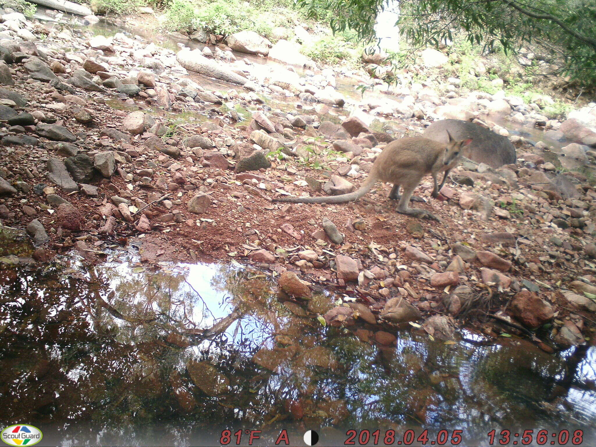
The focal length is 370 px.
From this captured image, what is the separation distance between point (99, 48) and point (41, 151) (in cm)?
642

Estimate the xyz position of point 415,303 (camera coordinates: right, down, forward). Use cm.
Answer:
(85, 58, 268)

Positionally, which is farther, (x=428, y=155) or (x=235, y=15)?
(x=235, y=15)

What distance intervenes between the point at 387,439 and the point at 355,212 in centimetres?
246

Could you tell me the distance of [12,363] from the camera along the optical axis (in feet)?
5.15

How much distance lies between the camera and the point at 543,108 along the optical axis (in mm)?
8867

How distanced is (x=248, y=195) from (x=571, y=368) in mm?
2736

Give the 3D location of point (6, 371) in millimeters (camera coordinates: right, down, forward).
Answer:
(-1206, 612, 1524)

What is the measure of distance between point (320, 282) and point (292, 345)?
0.75 m

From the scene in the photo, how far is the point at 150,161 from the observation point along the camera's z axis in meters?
3.70

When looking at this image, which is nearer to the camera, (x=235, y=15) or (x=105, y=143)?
(x=105, y=143)

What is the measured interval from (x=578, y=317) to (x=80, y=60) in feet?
25.6

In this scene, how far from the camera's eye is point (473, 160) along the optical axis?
473 centimetres

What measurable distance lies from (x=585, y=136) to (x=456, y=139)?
16.3ft

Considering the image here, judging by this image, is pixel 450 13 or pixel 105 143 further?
pixel 105 143

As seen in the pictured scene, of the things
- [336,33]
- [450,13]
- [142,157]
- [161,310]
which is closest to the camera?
[161,310]

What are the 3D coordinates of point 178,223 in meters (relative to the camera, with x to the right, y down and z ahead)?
(-0.97, 0.00, 2.99)

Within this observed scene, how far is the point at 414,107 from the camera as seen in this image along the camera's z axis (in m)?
9.55

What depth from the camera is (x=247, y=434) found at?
1.43 meters

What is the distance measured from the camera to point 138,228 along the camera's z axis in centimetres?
284

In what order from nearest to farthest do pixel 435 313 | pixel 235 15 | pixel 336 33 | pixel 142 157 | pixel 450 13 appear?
1. pixel 435 313
2. pixel 450 13
3. pixel 142 157
4. pixel 336 33
5. pixel 235 15

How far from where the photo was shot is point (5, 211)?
8.36 feet

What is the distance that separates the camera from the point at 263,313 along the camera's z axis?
2.30 metres
